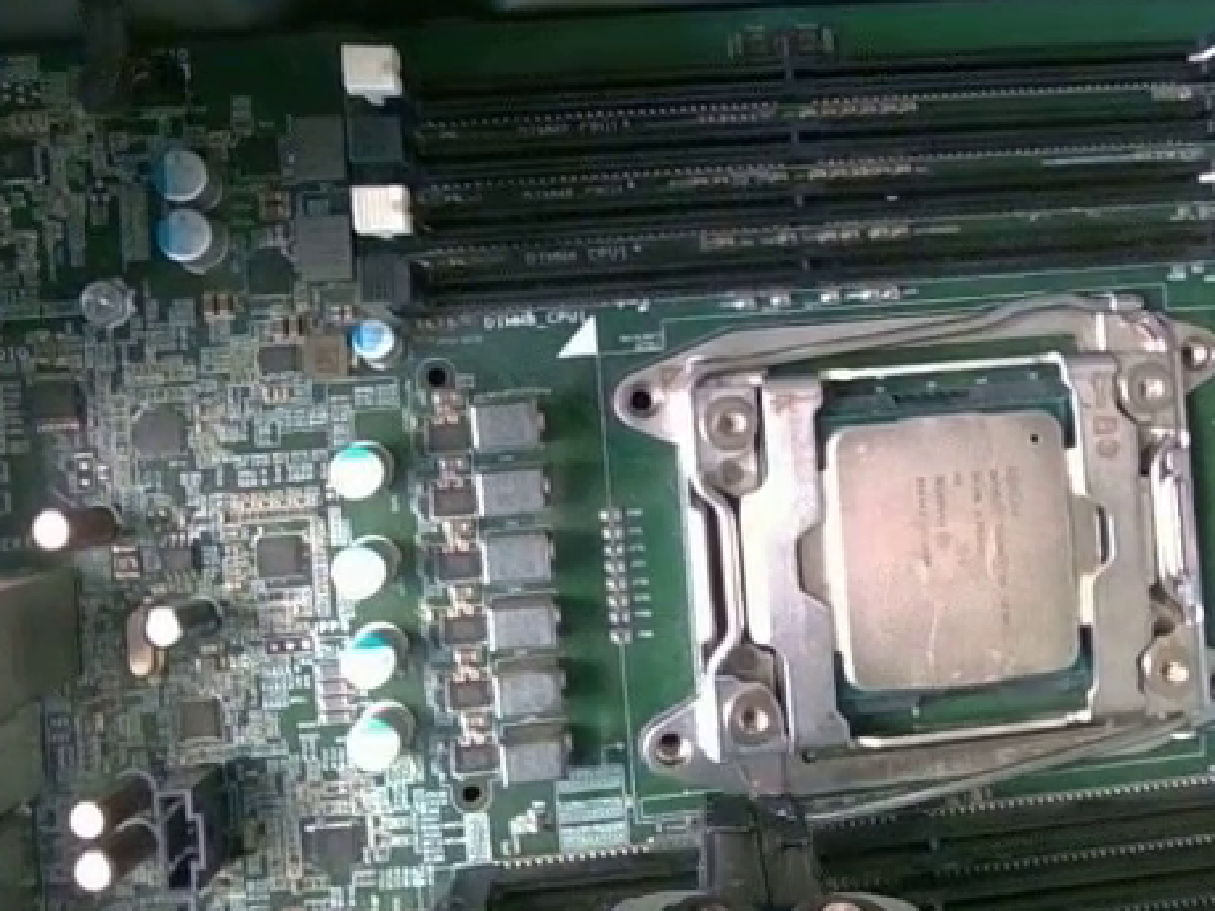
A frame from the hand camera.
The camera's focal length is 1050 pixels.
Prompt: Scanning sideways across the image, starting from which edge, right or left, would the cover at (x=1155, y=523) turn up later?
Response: left

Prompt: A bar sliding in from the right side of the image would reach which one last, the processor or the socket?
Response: the socket

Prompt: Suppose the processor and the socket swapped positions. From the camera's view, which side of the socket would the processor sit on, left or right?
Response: left

